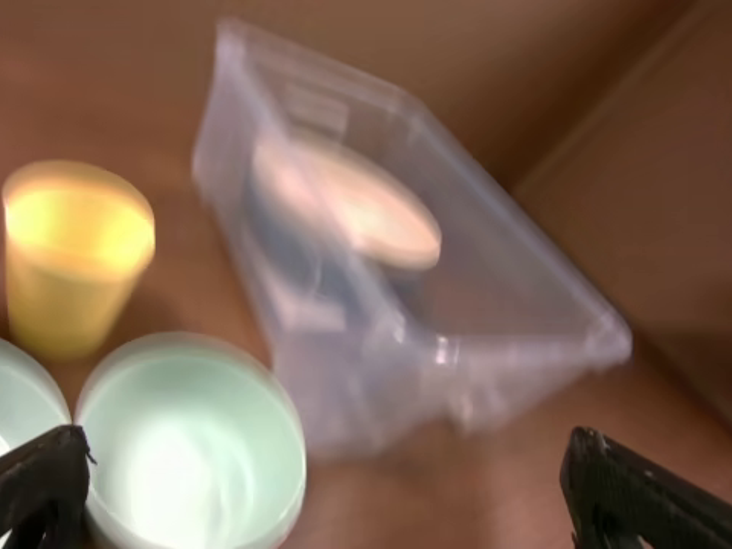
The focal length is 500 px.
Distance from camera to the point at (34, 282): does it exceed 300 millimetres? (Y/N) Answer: N.
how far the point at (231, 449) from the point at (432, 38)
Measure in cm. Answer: About 63.9 centimetres apart.
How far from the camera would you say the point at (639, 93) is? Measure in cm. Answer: Estimated at 90.2 centimetres.
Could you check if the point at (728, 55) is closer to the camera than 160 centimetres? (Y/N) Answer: Y.
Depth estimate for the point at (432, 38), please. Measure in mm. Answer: Approximately 718 millimetres.
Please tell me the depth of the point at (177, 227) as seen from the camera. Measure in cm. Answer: I'd say 43.2 centimetres.
